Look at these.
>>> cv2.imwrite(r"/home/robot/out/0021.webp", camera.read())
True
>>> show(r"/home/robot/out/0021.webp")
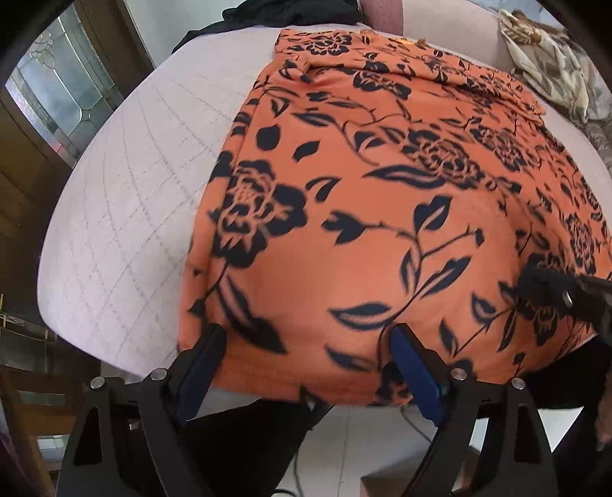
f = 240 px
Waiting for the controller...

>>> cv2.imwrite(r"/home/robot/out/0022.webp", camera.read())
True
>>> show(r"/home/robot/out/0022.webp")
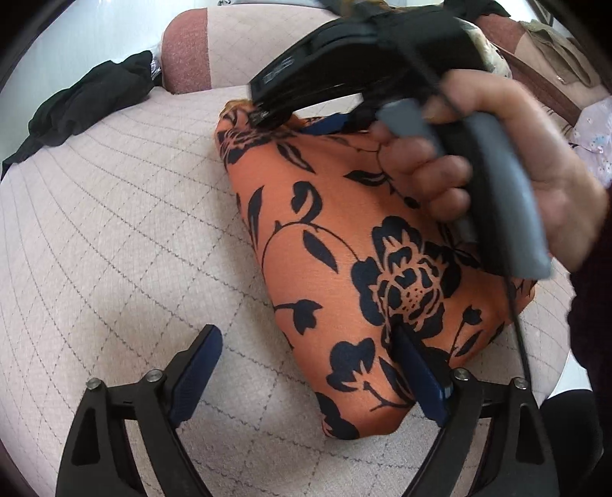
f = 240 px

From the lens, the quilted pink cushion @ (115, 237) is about 13.6 centimetres away.
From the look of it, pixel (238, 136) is 13.3 centimetres from the camera.
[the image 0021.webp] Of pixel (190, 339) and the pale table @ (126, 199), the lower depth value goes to pixel (190, 339).
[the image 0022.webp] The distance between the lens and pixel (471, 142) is 7.6 centimetres.
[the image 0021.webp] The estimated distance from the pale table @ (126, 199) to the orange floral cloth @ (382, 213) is 21.9 centimetres.
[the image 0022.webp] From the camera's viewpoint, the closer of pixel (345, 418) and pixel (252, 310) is pixel (345, 418).
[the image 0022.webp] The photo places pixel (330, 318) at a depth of 8.7 centimetres.
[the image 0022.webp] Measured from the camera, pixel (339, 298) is 8.8 centimetres away.
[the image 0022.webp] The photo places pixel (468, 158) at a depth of 8.0 centimetres.
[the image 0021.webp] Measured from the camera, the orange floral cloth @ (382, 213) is 13.2 centimetres away.
